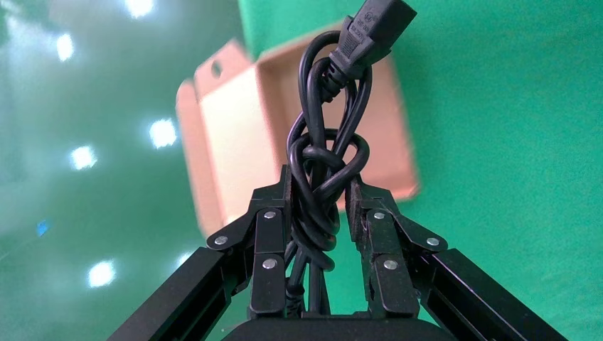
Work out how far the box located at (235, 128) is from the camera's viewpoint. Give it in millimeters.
537 mm, roughly.
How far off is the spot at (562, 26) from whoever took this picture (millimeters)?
Estimated at 343 mm.
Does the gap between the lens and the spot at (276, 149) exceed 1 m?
No
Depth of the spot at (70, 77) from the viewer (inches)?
Roughly 27.9 in from the viewpoint.
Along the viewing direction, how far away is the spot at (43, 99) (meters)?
The camera is 0.764 m from the spot at (43, 99).
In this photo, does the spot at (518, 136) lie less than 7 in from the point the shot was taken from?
No
